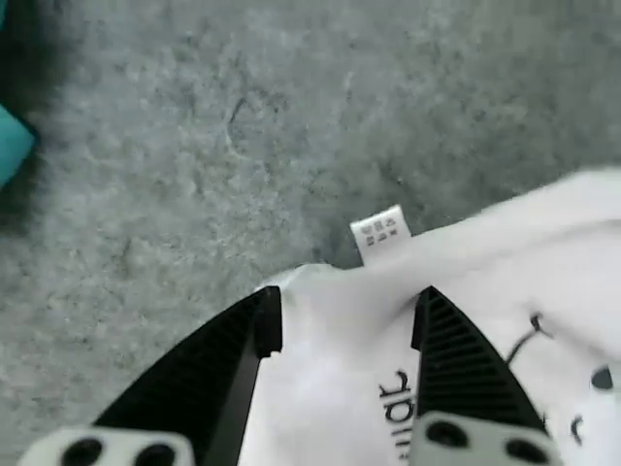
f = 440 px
(1) Estimate how far from the lens the point at (x=156, y=47) is. Report lengths in mm. Leave out the unit.
Solution: 135
(2) how far away is the point at (x=327, y=124) from the camera in this shot
Report lengths in mm. Leave out the unit.
Solution: 144
(3) So how far away from us is the point at (x=108, y=122) in this picture? Report lengths in mm. Leave out the unit.
Solution: 141
(4) Using depth, how far is the point at (x=363, y=183) from the point at (x=36, y=256)? Report lengths in mm. Leave out the unit.
Solution: 116
(5) Say the depth of the point at (x=36, y=256). Report lengths in mm. Leave out the unit.
Solution: 155
